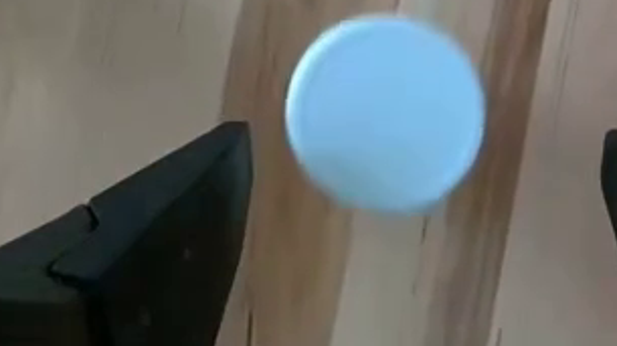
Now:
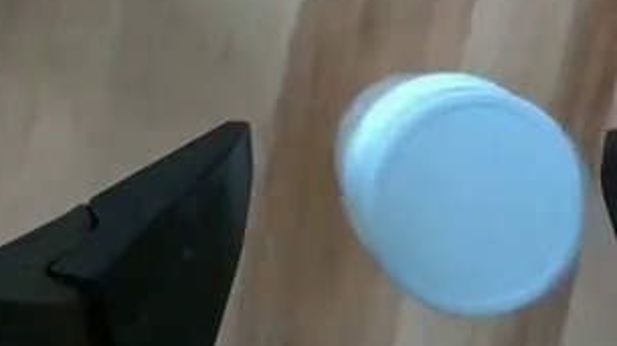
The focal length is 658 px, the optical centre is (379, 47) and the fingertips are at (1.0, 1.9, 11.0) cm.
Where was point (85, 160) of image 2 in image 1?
[63, 128]
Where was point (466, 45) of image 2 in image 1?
[401, 5]
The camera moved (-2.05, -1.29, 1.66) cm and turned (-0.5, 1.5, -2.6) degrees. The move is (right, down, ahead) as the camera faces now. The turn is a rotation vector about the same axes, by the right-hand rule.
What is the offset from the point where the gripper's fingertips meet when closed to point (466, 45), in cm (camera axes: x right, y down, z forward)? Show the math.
In image 1: (401, 5)
Lens distortion: small
Without the rotation = (401, 5) rotated by (0.5, -1.5, 2.6) degrees = (386, 0)
Parallax in x = 386 - 466 = -80 px
Pixels from centre = 386 - 379 = 7 px
Depth = (focal length * move right - pixels from centre * move ahead) / parallax = (658 * (-2.05) - 7 * 1.66) / (-80) = (-1348.9 - 11.62) / (-80) = -1360.52 / (-80) = 17.0 cm
Right of the camera = (x - centre x) * depth / focal length = (466 - 379) * 17.0 / 658 = 2.2 cm
Down from the camera = (y - centre y) * depth / focal length = (45 - 47) * 17.0 / 658 = -0.1 cm
Offset = (right, down, depth) - fingertips = (2.2, -0.1, 17.0) - (1.0, 1.9, 11.0) = (1.2, -2.0, 6.0) cm
If I closed now, would that point be between the fingertips? no
